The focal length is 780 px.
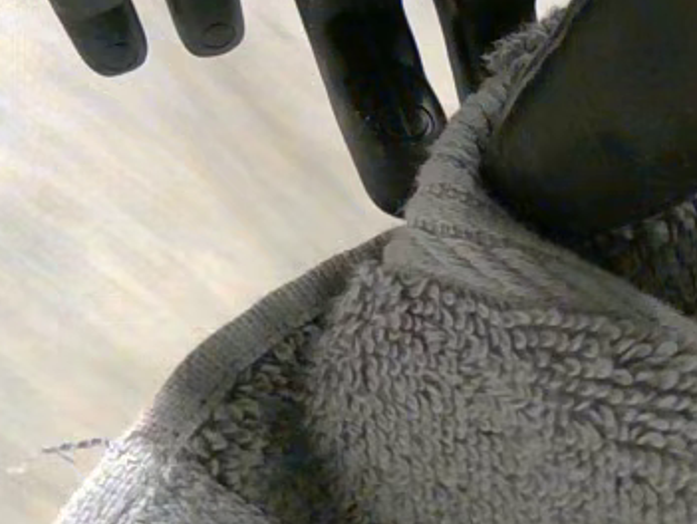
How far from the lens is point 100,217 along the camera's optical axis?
0.586 metres

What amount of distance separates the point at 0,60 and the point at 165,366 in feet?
0.801

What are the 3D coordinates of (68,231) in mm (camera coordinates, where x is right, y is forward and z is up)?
(-197, 580, 22)

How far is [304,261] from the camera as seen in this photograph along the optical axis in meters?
0.622

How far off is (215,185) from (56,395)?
0.614 ft

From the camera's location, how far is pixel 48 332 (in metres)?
0.570

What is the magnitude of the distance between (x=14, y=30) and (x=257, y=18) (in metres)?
0.172

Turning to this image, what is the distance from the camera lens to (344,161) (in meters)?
0.636

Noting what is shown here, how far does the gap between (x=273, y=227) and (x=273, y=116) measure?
0.289 ft

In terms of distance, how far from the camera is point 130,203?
59.2 centimetres

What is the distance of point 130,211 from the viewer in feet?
1.940

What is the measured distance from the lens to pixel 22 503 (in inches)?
21.86

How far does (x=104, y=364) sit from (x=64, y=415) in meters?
0.043

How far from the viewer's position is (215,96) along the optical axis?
0.615 metres

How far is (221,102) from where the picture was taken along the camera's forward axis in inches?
24.24

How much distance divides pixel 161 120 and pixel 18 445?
251 mm

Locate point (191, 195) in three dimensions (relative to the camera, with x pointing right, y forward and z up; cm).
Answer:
(-11.6, 60.3, 5.0)

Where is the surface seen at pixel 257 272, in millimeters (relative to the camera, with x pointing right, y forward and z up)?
(-69, 611, -9)
